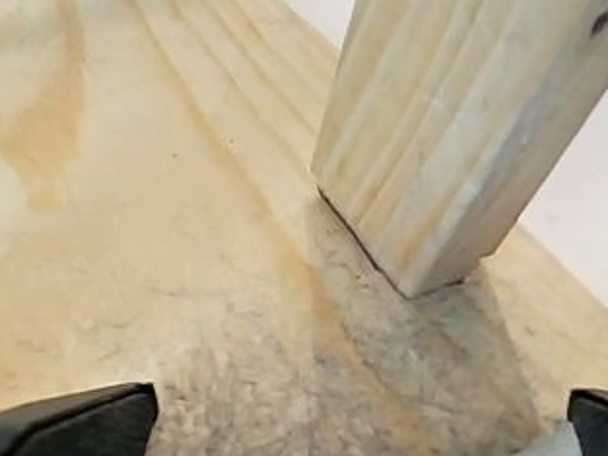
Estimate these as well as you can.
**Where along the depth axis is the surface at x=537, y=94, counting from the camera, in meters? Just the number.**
0.091

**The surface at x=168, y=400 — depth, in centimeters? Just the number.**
10.2

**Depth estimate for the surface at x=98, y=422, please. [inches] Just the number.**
3.1

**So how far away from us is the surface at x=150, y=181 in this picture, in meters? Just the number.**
0.143

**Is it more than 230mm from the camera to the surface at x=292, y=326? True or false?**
false

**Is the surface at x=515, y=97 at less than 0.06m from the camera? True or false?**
false

